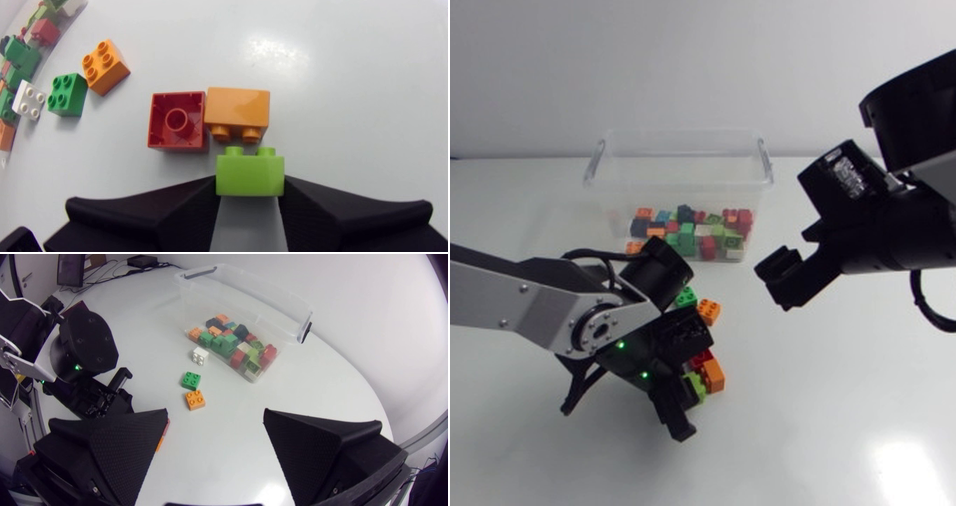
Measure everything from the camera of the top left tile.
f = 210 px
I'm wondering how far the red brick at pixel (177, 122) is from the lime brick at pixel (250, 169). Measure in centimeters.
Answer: approximately 5.2 cm
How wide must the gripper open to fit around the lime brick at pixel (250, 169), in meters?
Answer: approximately 0.019 m
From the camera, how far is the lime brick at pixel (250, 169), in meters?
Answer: approximately 0.095 m
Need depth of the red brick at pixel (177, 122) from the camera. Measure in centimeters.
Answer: approximately 11.6 cm
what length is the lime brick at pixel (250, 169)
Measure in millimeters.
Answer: approximately 32 mm
